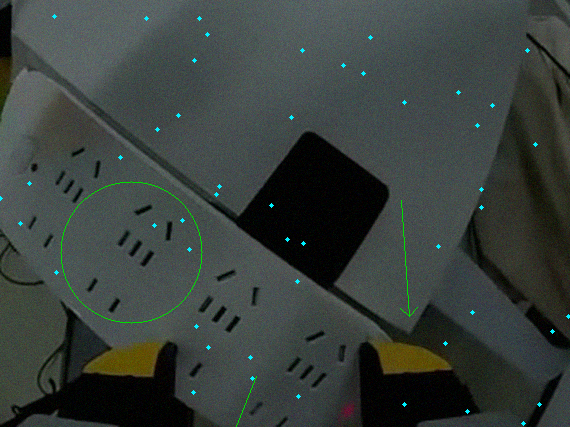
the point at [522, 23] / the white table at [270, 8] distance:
22.2 cm
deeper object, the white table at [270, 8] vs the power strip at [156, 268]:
the white table
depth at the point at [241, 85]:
15.7 cm
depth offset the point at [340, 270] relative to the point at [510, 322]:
-11.8 cm
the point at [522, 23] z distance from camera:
20.5 cm
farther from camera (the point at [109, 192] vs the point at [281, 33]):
the point at [281, 33]
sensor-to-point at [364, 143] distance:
16.0 cm
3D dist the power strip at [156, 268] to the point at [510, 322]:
31.5 cm
